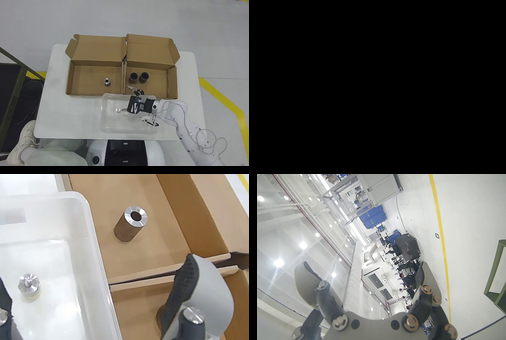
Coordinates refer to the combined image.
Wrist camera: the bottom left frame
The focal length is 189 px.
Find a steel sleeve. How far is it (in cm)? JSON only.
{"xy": [131, 223], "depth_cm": 27.8}
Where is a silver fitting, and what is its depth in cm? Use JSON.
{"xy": [29, 285], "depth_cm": 21.7}
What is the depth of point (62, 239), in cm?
29.6
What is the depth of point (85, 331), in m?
0.260
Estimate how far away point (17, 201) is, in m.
0.205
